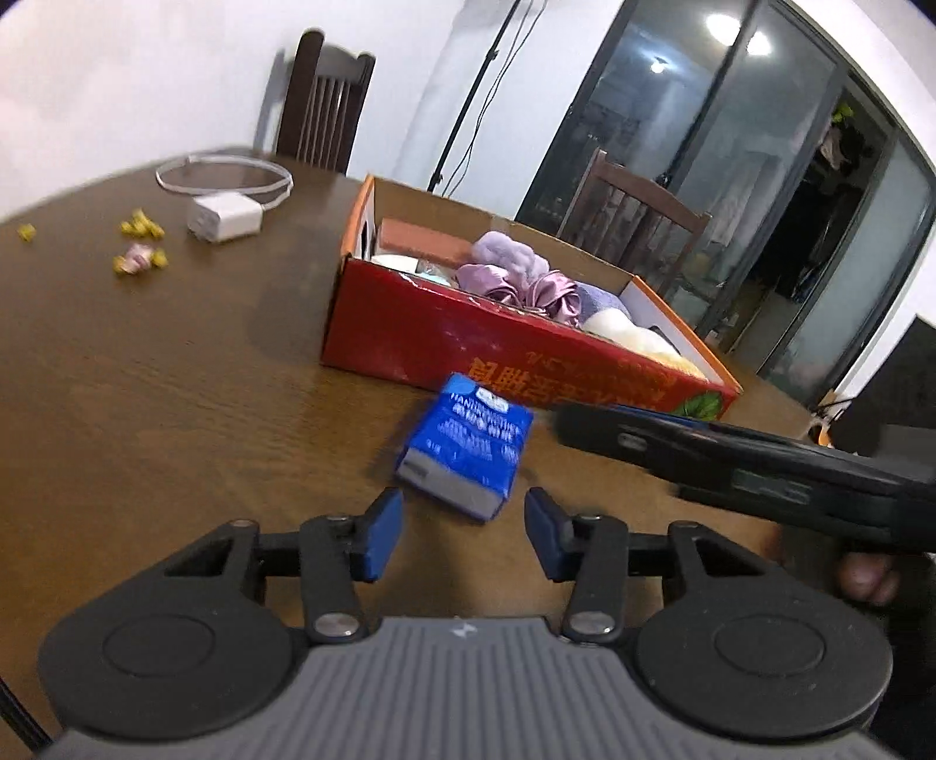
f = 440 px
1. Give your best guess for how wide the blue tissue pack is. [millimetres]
51
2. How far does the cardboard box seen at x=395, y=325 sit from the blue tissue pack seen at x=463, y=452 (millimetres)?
81
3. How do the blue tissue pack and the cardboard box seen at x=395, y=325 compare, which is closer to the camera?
blue tissue pack
